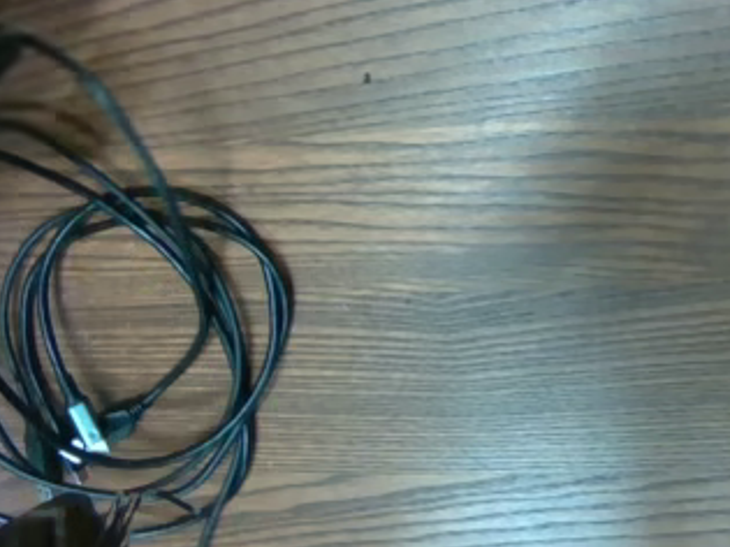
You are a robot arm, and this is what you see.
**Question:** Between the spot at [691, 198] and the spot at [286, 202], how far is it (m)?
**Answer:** 0.177 meters.

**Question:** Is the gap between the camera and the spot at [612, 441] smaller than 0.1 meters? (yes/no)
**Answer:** No.

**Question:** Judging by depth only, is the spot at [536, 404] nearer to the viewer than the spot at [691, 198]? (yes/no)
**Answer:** No.

